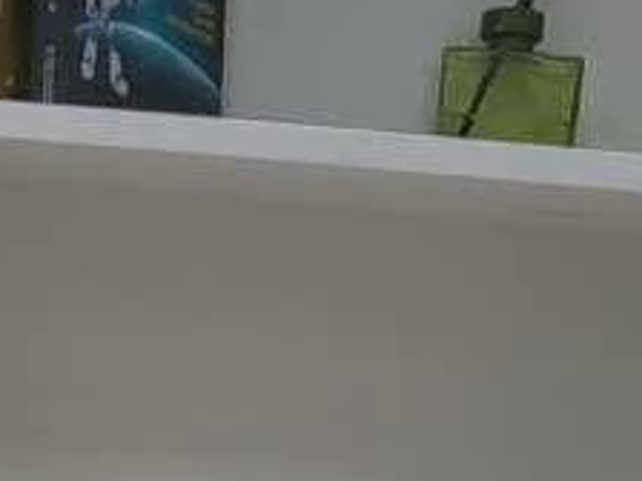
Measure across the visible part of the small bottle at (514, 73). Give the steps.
Real span ≈ 8.7 cm
Endpoints: (444, 67), (583, 80)
Span in the image = √((583 - 444)² + (80 - 67)²) = 140 px
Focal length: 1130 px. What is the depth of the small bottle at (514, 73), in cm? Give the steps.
Depth = focal length × real span / span in the image = 1130 × 8.7 / 140 = 70.2 cm
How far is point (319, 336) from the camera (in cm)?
76.7
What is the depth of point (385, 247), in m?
0.758
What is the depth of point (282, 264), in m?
0.764
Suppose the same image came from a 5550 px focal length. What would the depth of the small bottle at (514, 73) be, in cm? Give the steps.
Depth = focal length × real span / span in the image = 5550 × 8.7 / 140 = 344.9 cm
